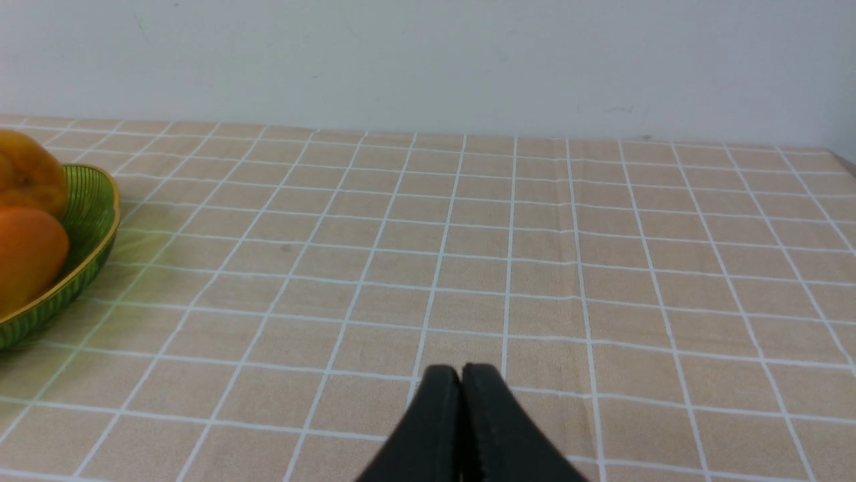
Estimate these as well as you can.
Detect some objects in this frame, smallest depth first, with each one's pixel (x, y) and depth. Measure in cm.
- orange fruit: [34, 246], 34.4 cm
- orange fruit: [31, 177], 38.4 cm
- green bowl: [91, 219], 41.7 cm

